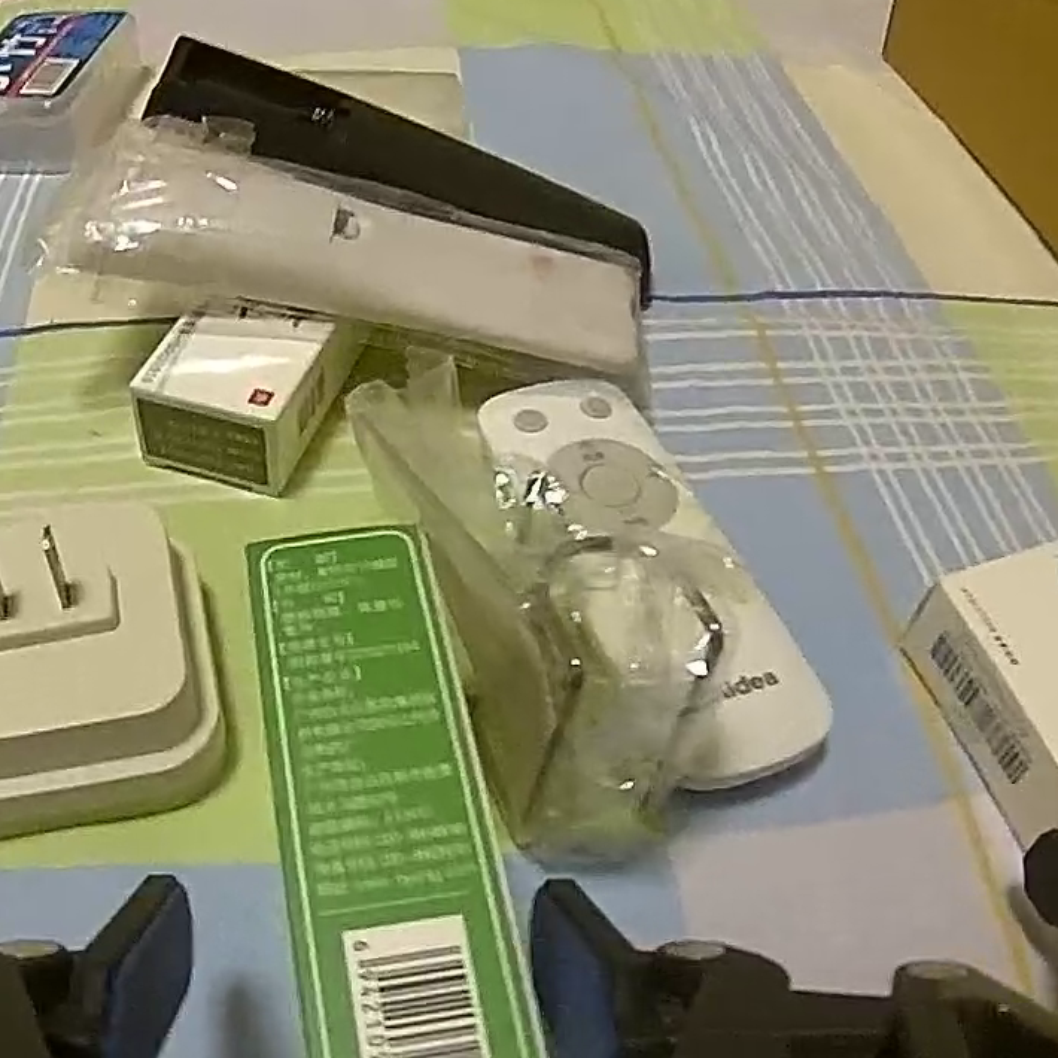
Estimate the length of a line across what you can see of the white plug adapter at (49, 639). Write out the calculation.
Actual size ≈ 6.1 cm
Edge pixels: (30, 516), (79, 822)
Size in pixels = √((79 - 30)² + (822 - 516)²) = 310 px
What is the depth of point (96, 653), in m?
0.20
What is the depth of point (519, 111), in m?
0.38
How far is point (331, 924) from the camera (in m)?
0.14
